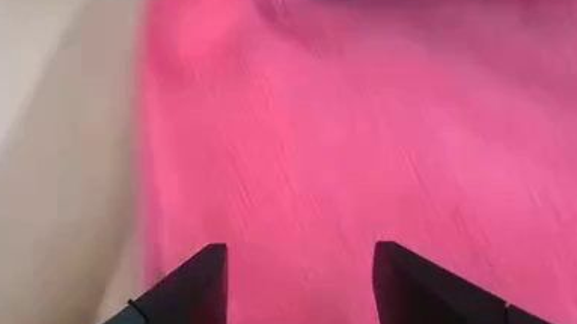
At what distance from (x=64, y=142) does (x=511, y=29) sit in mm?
150

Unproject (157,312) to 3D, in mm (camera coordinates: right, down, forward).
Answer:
(-19, 22, 69)

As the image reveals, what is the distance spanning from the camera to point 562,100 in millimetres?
159

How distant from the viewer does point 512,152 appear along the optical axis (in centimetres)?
15.1

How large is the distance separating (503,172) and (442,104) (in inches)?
1.08

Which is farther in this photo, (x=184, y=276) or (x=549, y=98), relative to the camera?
(x=549, y=98)

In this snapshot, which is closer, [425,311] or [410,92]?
[425,311]

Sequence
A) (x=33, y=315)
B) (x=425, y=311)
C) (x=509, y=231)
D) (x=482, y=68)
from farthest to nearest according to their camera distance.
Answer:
(x=482, y=68), (x=509, y=231), (x=33, y=315), (x=425, y=311)

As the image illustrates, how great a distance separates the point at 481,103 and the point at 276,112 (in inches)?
2.52

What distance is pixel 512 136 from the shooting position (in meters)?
0.153

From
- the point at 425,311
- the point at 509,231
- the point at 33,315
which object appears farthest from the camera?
the point at 509,231

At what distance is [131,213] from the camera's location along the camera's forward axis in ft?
0.447

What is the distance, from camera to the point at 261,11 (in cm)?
16.9

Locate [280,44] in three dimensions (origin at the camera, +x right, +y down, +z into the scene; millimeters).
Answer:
(-3, -39, 164)

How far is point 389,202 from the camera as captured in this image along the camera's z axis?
142mm

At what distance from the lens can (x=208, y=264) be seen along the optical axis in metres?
0.091

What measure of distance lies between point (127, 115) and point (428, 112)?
0.094 meters

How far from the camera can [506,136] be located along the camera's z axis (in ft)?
0.502

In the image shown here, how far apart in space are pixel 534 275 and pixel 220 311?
9.2cm

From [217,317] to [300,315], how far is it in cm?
4.4

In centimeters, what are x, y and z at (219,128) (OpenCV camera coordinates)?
(-2.1, -1.0, 14.8)

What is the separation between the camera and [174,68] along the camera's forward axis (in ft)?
0.514

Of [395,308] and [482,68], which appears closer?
[395,308]
